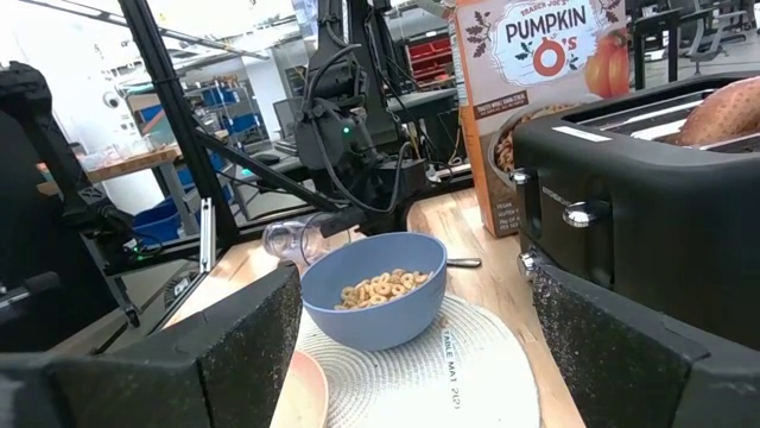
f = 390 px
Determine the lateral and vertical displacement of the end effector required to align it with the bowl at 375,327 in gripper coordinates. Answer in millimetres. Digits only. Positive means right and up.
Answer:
[-16, -143]
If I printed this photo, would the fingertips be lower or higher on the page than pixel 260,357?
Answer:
higher
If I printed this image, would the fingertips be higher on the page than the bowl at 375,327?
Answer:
yes
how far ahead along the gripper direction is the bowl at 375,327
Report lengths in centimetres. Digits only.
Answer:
17.0
